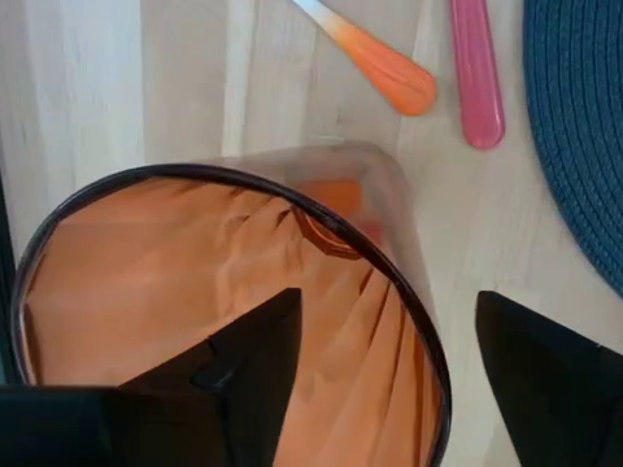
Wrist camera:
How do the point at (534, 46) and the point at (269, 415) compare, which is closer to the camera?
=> The point at (269, 415) is nearer.
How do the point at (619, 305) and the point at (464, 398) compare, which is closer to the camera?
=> The point at (619, 305) is nearer.
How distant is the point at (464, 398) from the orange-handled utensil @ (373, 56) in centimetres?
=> Around 19.4 centimetres, point to point.
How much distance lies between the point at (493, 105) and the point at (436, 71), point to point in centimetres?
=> Estimated: 3.1 centimetres.
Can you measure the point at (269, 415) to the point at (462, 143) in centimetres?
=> It's about 16.1 centimetres.
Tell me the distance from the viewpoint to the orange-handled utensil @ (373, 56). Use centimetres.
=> It's about 19.2 centimetres away.
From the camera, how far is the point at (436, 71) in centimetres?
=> Roughly 19.0 centimetres from the viewpoint.
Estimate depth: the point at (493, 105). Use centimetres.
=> Close to 18.0 centimetres.
